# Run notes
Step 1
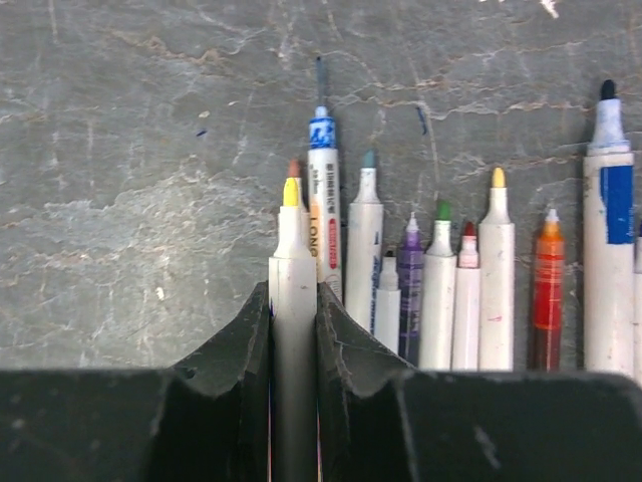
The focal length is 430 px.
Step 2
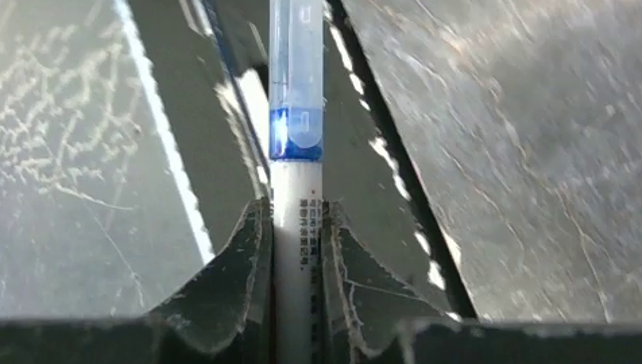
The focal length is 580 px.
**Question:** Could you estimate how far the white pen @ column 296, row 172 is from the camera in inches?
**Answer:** 5 in.

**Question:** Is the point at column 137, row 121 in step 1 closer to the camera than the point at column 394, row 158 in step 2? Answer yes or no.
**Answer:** Yes.

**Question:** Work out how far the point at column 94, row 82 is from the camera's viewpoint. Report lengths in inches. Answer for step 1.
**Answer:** 7 in.

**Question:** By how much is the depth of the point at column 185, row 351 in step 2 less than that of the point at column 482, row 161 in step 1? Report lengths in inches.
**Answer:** 5 in.

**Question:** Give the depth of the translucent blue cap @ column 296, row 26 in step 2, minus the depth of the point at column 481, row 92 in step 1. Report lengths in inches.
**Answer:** -2 in.

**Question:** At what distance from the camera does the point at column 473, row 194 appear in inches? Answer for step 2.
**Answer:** 8 in.

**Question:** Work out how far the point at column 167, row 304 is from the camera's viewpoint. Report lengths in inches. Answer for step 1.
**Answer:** 7 in.

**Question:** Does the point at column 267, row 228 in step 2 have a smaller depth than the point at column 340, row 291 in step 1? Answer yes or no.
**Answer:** Yes.

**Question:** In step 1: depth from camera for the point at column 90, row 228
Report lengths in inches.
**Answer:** 7 in.

